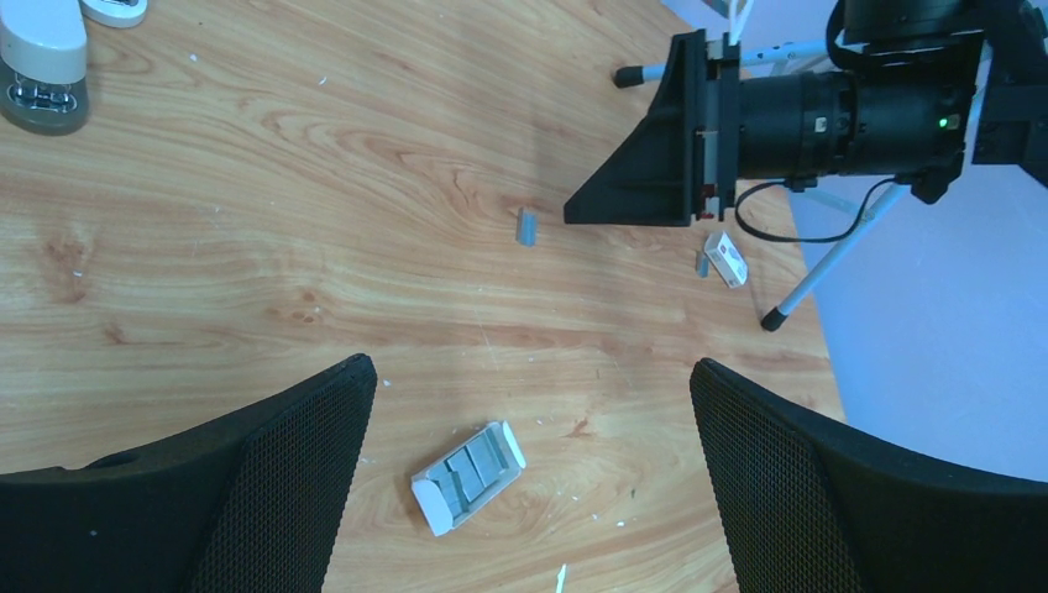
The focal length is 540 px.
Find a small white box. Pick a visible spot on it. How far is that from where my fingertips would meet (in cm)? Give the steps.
Where the fingertips would meet: at (530, 368), depth ≈ 14.9 cm
Small white box: at (722, 252), depth ≈ 55.0 cm
Ahead = object depth - fingertip depth = 55.0 - 14.9 = 40.1 cm
Right of the fingertips ≈ 19.6 cm
Down from the fingertips ≈ -6.9 cm
Distance = √(ahead² + right² + down²) = √(40.1² + 19.6² + (-6.9)²) = 45.2 cm
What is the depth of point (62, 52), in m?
0.181
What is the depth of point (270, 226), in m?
0.258
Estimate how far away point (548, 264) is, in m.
0.387
